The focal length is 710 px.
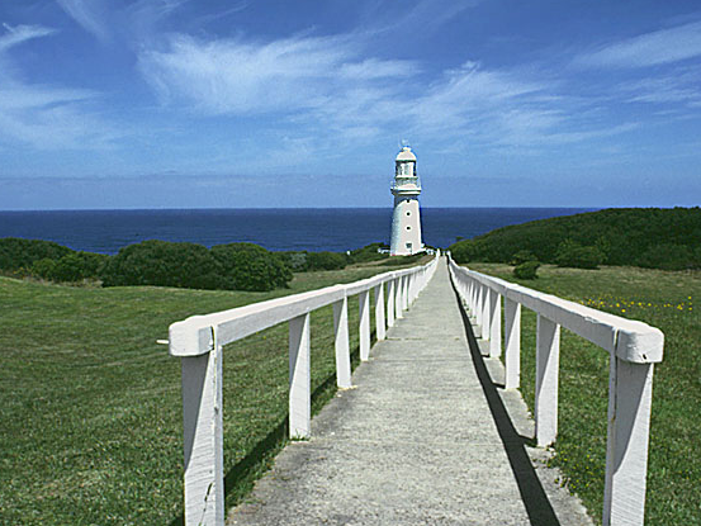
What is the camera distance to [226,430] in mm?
5562

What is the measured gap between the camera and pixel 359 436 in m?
5.34

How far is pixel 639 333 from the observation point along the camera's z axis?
2880 mm

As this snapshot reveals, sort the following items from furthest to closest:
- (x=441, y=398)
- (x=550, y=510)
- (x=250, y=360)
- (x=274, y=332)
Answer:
(x=274, y=332)
(x=250, y=360)
(x=441, y=398)
(x=550, y=510)

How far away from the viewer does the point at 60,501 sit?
404cm

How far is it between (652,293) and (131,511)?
2546 centimetres

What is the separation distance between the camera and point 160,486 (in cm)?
429

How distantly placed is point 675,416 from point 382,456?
2996 millimetres

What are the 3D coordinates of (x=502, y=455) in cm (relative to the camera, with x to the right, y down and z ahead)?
(105, 133, 488)

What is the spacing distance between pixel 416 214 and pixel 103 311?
59306mm

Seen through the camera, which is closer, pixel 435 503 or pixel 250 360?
pixel 435 503

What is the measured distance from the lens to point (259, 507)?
3884 mm

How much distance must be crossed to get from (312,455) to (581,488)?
1.75 metres

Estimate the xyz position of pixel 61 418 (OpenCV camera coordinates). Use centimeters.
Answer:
(-273, 147, 661)

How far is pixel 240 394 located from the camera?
7.40m

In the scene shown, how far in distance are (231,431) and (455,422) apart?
1800 millimetres

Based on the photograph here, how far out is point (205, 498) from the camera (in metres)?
3.12

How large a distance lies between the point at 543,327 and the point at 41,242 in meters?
53.2

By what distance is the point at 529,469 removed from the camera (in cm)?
458

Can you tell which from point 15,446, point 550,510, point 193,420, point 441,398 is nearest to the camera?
point 193,420

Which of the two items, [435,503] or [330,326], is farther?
[330,326]

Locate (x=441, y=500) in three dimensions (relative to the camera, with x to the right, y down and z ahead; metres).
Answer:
(0.53, 1.37, 4.07)

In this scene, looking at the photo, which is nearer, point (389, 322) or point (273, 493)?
point (273, 493)
